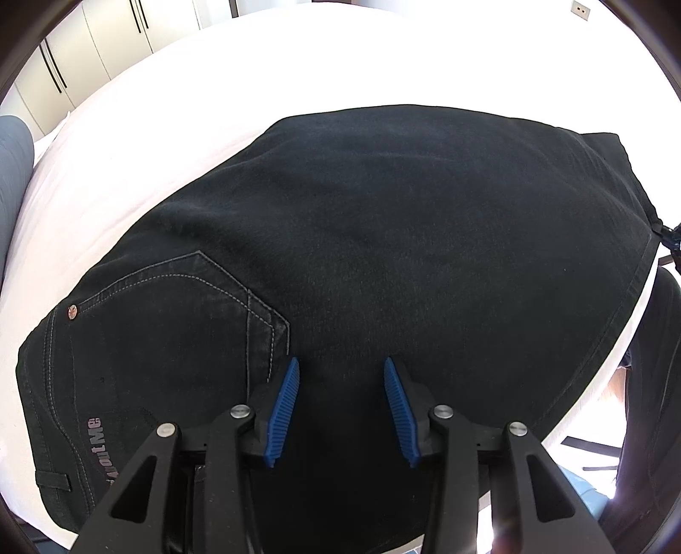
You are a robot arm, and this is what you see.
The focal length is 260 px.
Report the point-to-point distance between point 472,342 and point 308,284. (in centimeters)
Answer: 8.9 cm
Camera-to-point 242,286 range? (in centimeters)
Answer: 13.2 cm
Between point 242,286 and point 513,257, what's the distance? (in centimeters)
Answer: 15.9 cm
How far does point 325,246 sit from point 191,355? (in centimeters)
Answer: 9.5 cm
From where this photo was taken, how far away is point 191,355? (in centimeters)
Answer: 12.3 cm
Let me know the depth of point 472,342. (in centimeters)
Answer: 12.1 cm
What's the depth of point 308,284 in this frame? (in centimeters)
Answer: 12.8 cm
